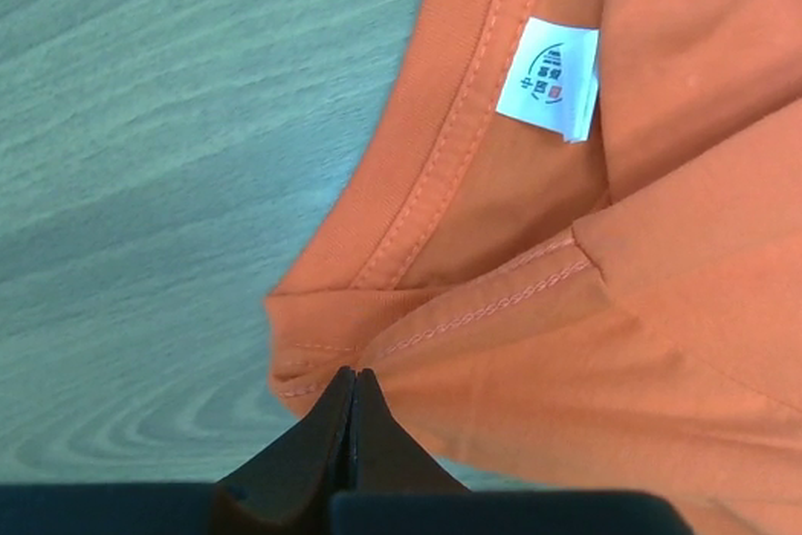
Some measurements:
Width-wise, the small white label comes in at 2 cm.
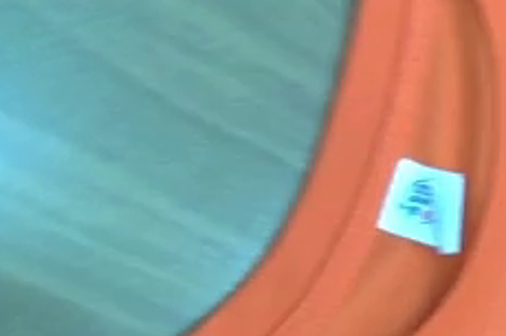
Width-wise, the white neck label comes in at 3 cm.
